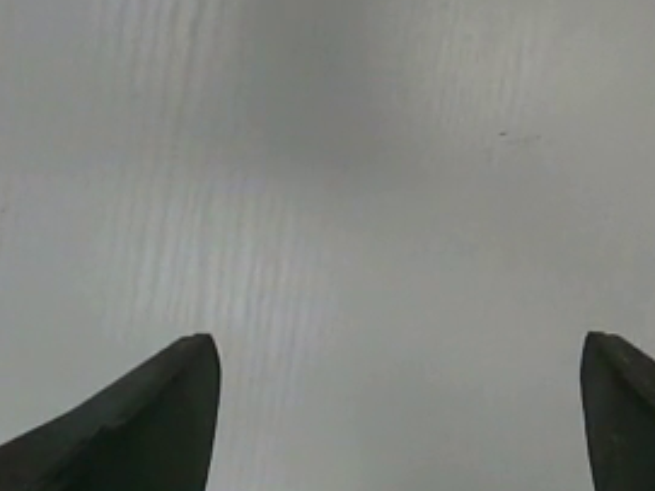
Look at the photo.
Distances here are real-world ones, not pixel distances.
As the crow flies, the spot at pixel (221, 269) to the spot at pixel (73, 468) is 255 millimetres.
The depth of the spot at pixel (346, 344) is 360 millimetres.
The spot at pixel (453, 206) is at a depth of 344 millimetres.
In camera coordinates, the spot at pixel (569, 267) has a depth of 352 millimetres.
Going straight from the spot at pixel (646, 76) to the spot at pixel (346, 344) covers 148 millimetres.
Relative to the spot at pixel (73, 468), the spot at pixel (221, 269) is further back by 255 millimetres.
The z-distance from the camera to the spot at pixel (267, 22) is 322 millimetres.
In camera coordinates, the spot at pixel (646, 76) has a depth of 329 millimetres.
